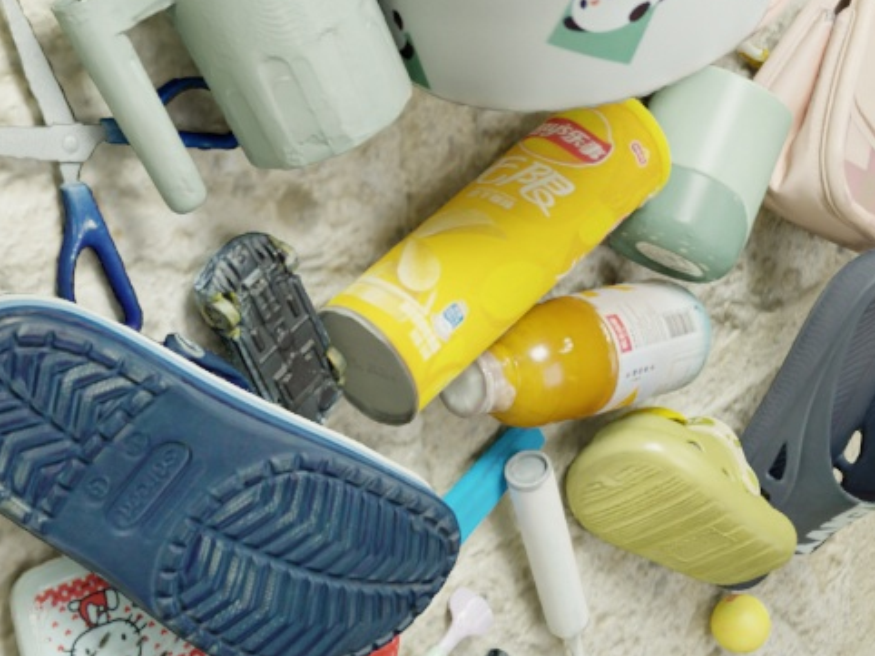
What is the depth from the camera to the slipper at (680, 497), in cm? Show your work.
Opposite edges: (574, 458), (796, 550)
Physical size parallel to the image plane ≈ 14.7 cm
Size in the image = √((796 − 574)² + (550 − 458)²) = 240 px
Focal length ≈ 1670 px
Depth = focal length × physical size / size in the image = 1670 × 14.7 / 240 = 102.3 cm
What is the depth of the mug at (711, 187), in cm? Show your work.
Opposite edges: (737, 71), (659, 273)
Physical size parallel to the image plane ≈ 12.6 cm
Size in the image = √((737 − 659)² + (273 − 71)²) = 217 px
Depth = focal length × physical size / size in the image = 1670 × 12.6 / 217 = 97.0 cm
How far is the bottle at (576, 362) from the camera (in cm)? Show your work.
Opposite edges: (440, 393), (712, 336)
Physical size parallel to the image plane ≈ 15.2 cm
Size in the image = √((712 − 440)² + (393 − 336)²) = 278 px
Depth = focal length × physical size / size in the image = 1670 × 15.2 / 278 = 91.3 cm
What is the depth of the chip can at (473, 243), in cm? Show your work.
Opposite edges: (342, 390), (646, 107)
Physical size parallel to the image plane ≈ 21.0 cm
Size in the image = √((646 − 342)² + (390 − 107)²) = 415 px
Depth = focal length × physical size / size in the image = 1670 × 21.0 / 415 = 84.5 cm
